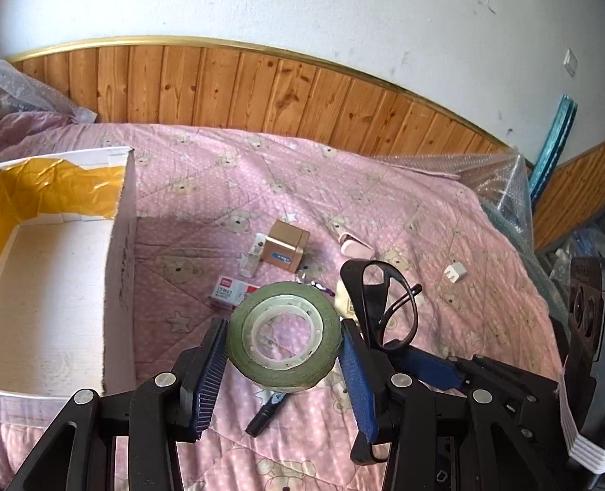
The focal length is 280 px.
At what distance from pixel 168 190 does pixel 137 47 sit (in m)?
0.40

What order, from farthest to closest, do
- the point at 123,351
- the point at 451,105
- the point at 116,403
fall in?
the point at 451,105 > the point at 123,351 > the point at 116,403

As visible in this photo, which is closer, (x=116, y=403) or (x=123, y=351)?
(x=116, y=403)

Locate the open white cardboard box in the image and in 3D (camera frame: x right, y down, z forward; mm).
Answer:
(117, 269), at (-160, 20, 210)

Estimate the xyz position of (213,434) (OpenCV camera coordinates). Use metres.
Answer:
(-0.080, 0.178, 0.214)

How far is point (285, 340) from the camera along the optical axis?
1.034ft

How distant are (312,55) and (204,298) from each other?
0.58 m

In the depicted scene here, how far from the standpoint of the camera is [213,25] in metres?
0.47

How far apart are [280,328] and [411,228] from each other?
373 mm

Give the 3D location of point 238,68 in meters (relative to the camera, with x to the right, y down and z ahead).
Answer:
(-0.140, -0.414, 0.558)

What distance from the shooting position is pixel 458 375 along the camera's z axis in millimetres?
143

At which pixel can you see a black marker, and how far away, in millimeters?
[267,412], 237 millimeters

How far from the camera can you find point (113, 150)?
0.29 meters

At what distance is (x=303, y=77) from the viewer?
598 mm

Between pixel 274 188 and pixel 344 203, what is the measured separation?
14.4cm

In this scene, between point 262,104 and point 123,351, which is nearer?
point 123,351

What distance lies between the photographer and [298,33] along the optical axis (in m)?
0.52

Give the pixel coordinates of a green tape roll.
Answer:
(283, 337)

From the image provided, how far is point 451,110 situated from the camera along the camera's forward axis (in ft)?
2.28

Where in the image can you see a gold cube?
(286, 248)

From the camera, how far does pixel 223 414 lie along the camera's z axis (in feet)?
0.76
